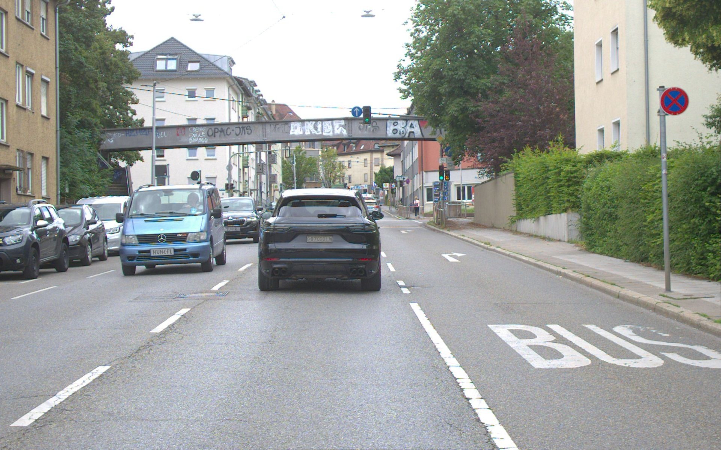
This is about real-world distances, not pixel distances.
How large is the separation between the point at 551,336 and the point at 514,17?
44207mm

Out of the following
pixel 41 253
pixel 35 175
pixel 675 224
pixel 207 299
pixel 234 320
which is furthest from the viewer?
pixel 35 175

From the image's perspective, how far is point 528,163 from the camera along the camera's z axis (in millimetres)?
47589

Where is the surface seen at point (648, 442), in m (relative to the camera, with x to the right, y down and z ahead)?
(1.79, 1.36, 7.92)

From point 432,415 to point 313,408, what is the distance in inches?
35.5

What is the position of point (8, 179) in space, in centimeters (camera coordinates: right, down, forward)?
(-1069, -125, 3929)

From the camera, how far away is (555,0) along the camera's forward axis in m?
57.9

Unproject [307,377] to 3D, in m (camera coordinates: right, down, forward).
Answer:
(-0.43, 1.34, 11.02)

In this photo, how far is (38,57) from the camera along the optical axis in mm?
43447

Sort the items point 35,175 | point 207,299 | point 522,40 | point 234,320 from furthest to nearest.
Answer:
point 522,40
point 35,175
point 207,299
point 234,320

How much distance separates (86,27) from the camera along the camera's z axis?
52.4m

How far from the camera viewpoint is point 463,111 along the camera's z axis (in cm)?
5572

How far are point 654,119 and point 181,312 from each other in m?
25.0

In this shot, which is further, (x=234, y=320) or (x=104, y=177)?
(x=104, y=177)

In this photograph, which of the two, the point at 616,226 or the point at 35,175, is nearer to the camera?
the point at 616,226

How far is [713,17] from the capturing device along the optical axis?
2528cm

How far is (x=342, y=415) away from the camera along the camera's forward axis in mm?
9050

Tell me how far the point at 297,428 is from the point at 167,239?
18.3m

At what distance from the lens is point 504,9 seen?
58.7 metres

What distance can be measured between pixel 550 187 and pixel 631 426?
111 ft

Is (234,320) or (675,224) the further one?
(675,224)

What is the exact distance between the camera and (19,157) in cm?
4066

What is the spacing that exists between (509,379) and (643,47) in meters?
29.9
